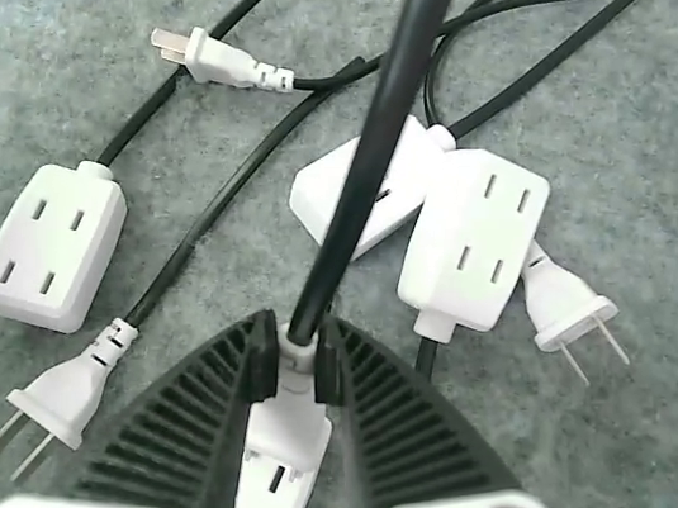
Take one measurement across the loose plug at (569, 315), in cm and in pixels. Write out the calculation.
True size: about 2.3 cm
Edges: (543, 350), (591, 288)
Size in the image = sqrt((591 - 543)^2 + (350 - 288)^2) = 78 px
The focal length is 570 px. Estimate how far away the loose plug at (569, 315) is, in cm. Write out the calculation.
Depth = focal length * true size / size in the image = 570 * 2.3 / 78 = 16.8 cm
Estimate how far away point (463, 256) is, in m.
0.169
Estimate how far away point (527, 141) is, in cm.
20.6
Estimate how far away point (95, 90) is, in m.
0.222
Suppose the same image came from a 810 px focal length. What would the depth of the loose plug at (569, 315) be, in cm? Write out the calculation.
Depth = focal length * true size / size in the image = 810 * 2.3 / 78 = 23.9 cm
